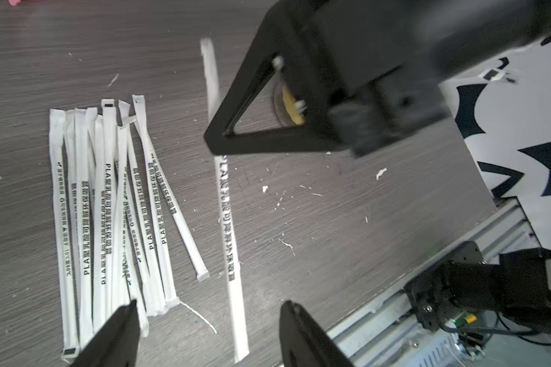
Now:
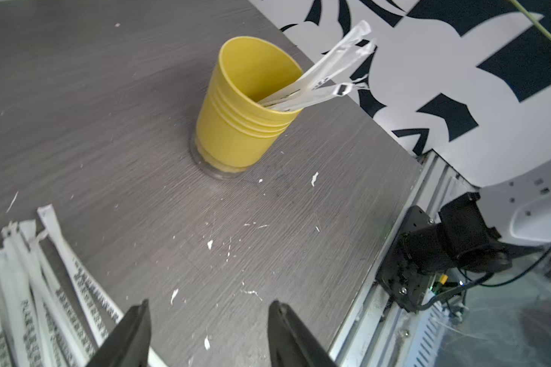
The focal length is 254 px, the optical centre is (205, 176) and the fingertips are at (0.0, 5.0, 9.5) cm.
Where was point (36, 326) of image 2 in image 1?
[112, 188]
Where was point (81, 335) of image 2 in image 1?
[144, 212]
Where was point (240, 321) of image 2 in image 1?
[270, 263]
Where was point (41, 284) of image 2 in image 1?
[124, 158]
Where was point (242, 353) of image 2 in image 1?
[264, 289]
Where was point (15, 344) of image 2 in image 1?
[94, 194]
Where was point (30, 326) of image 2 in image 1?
[108, 185]
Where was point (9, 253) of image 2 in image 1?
[105, 122]
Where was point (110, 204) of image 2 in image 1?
[190, 116]
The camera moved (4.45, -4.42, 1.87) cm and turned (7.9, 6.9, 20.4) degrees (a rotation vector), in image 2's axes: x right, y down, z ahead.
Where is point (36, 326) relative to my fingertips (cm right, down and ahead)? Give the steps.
Match in image 1: (112, 188)
Lens distortion: small, but non-square pixels can throw off triangulation
Depth by eye ≈ 23.9 cm
Right of the camera ≈ -16.0 cm
Down from the camera ≈ 13.4 cm
From the fingertips = (right, down, depth) − fingertips = (-16.0, 13.4, 23.9) − (0.0, 5.0, 9.5) = (-16.0, 8.4, 14.4) cm
Between the fingers? no
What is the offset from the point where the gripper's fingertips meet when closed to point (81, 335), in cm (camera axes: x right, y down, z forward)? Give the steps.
Match in image 1: (144, 212)
Lens distortion: small, but non-square pixels can throw off triangulation
Depth by eye ≈ 25.3 cm
Right of the camera ≈ -12.4 cm
Down from the camera ≈ 14.9 cm
From the fingertips = (right, down, depth) − fingertips = (-12.4, 14.9, 25.3) − (0.0, 5.0, 9.5) = (-12.4, 9.9, 15.8) cm
Between the fingers? no
